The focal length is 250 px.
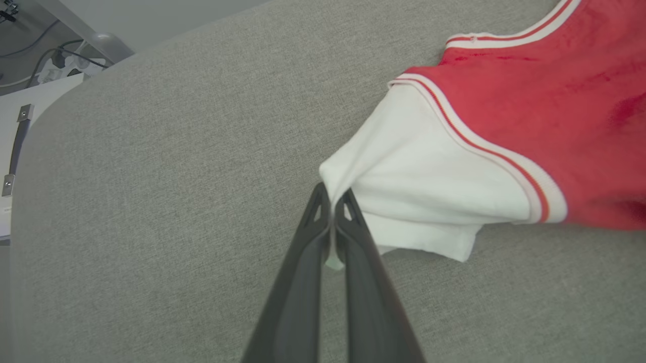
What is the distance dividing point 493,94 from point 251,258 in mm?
209

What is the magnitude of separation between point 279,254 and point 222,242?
0.145 ft

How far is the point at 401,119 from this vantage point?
152mm

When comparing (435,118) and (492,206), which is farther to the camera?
(435,118)

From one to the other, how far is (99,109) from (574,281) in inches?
16.45

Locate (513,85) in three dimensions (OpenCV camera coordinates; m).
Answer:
(0.142, -0.066, 0.178)

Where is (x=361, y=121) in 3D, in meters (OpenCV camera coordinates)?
(0.030, -0.041, 0.193)

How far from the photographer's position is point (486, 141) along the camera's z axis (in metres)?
0.15

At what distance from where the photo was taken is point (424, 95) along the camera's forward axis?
0.16 metres

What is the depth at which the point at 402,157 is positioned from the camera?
5.64 inches

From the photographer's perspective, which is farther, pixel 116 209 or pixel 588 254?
pixel 116 209

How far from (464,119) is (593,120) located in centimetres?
9.7

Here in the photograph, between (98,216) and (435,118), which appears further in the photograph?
(98,216)

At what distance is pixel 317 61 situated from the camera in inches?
8.45

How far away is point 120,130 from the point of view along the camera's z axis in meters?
0.22

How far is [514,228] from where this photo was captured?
0.16 m

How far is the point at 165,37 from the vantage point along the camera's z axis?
0.47 meters

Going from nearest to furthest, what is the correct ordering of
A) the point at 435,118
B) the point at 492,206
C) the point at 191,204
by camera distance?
the point at 492,206
the point at 435,118
the point at 191,204

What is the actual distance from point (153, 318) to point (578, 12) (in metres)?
0.43

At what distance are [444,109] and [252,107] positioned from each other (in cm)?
14.8

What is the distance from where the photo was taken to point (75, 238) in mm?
198

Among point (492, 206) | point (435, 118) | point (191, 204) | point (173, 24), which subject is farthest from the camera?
point (173, 24)

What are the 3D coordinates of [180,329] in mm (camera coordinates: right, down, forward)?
(-100, 110, 168)
